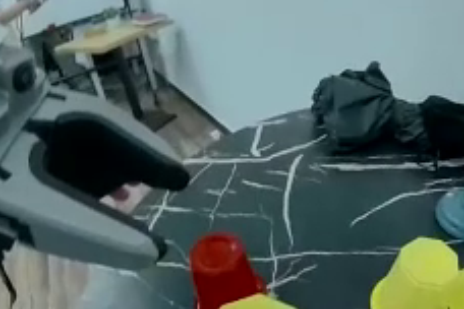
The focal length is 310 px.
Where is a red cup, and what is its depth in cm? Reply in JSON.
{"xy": [222, 273], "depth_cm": 23.6}
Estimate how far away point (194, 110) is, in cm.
234.1
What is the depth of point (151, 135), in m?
0.21
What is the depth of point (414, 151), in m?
0.46
